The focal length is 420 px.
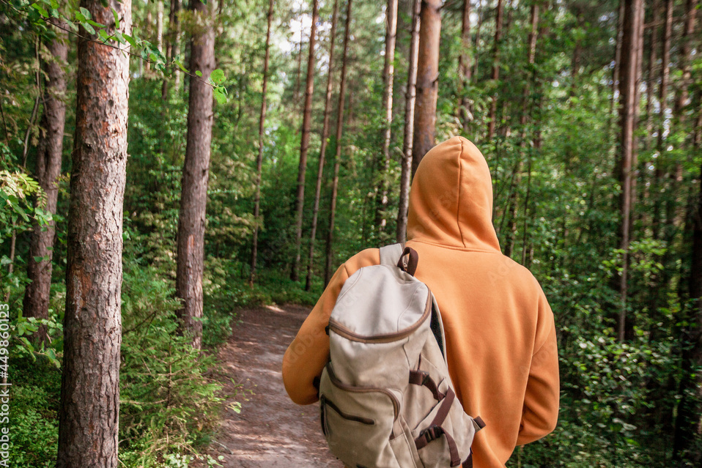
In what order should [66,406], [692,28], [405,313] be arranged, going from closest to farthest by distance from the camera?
[405,313]
[66,406]
[692,28]

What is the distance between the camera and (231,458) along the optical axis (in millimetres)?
4837

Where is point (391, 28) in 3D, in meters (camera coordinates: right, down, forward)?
(1.28, -6.42, 13.18)

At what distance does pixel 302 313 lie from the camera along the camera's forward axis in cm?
1420

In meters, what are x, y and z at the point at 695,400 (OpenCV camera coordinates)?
(3.58, 1.74, 4.35)

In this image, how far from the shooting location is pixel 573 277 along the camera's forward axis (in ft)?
23.1

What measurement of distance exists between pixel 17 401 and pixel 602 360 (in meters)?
6.24

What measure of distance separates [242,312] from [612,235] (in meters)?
9.42

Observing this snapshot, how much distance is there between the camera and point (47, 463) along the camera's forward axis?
12.0ft

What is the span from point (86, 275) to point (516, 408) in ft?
8.47

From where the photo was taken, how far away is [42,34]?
3.47m

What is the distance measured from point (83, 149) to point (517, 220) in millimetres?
6842

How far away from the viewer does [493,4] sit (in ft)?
50.6

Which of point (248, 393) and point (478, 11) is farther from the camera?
point (478, 11)

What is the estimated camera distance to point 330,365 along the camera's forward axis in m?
1.24

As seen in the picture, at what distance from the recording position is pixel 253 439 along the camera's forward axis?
545cm

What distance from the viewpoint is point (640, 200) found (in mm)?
8832

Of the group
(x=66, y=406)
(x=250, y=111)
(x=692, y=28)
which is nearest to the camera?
(x=66, y=406)

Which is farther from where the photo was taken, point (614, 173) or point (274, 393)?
point (614, 173)

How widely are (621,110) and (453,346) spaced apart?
904 cm

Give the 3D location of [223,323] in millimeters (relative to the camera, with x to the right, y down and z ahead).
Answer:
(-2670, 1880, 8862)

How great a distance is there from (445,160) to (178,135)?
951 cm
